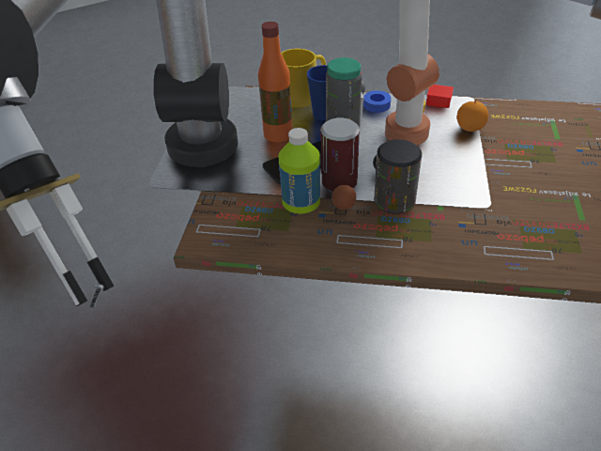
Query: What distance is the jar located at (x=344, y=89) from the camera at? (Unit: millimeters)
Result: 1067 millimeters
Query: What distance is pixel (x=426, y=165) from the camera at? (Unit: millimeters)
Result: 1085 millimeters
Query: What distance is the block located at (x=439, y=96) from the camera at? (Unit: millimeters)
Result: 1215 millimeters
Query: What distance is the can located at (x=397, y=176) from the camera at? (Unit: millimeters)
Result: 929 millimeters
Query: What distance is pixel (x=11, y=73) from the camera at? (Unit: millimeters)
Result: 593 millimeters
